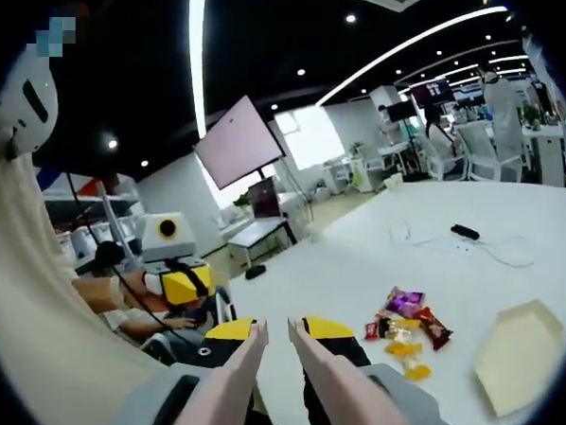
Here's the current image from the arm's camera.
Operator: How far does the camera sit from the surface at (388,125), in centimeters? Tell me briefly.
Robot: In this image, the depth of the surface at (388,125) is roughly 394.0 cm.
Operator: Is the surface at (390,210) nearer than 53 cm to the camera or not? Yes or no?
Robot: no
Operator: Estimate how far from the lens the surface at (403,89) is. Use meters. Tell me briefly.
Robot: Along the camera's viewing axis, the surface at (403,89) is 4.775 m out.
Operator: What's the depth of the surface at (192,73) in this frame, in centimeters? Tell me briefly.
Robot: Along the camera's viewing axis, the surface at (192,73) is 164.9 cm out.
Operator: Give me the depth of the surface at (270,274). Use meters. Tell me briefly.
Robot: The estimated depth of the surface at (270,274) from the camera is 0.787 m.
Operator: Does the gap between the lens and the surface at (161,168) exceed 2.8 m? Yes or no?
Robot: yes
